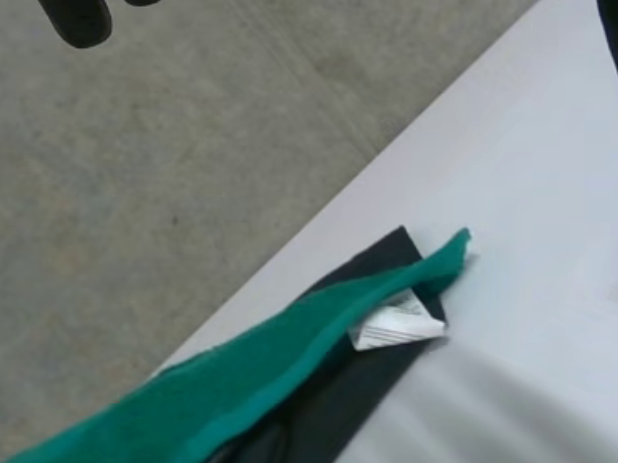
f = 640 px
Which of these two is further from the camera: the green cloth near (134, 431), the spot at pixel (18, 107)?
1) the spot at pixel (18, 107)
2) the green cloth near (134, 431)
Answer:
1) the spot at pixel (18, 107)
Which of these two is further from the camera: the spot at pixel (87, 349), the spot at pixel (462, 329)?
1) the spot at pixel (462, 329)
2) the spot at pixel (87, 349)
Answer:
2) the spot at pixel (87, 349)
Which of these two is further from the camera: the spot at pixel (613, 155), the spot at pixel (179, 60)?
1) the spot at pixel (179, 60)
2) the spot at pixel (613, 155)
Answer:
1) the spot at pixel (179, 60)
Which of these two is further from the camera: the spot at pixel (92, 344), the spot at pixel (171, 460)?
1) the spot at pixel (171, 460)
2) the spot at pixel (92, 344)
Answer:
2) the spot at pixel (92, 344)
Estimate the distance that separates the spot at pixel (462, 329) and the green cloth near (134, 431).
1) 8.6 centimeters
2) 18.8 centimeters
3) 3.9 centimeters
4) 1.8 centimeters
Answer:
2) 18.8 centimeters
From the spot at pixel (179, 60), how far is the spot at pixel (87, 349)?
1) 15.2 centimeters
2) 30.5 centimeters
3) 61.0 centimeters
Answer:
2) 30.5 centimeters
